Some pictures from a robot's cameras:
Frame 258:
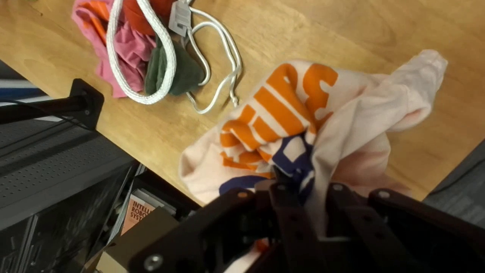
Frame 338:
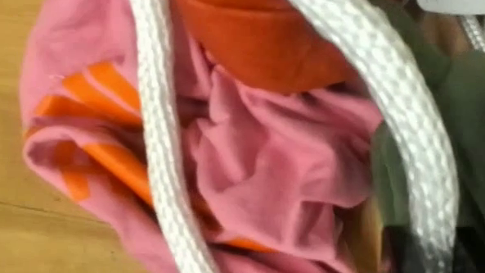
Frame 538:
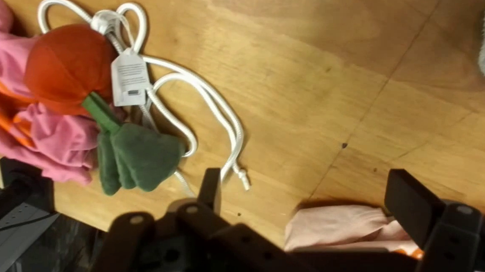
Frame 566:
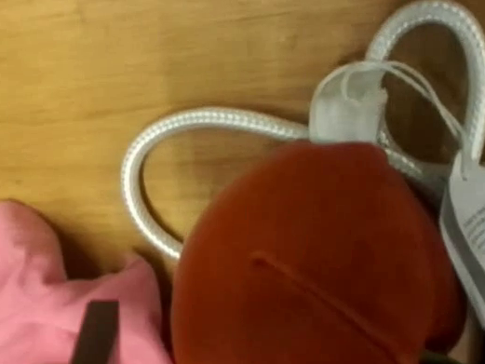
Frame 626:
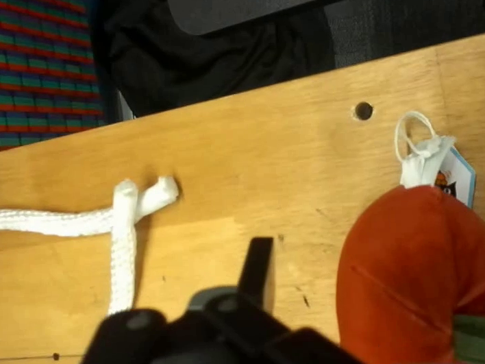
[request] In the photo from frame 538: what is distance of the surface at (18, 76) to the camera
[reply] 12.3 in
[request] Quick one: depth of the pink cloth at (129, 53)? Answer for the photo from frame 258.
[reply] 17.1 in
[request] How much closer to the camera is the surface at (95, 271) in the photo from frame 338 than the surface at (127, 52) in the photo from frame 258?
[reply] 2.8 in
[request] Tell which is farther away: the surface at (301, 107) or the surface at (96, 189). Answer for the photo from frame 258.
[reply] the surface at (96, 189)
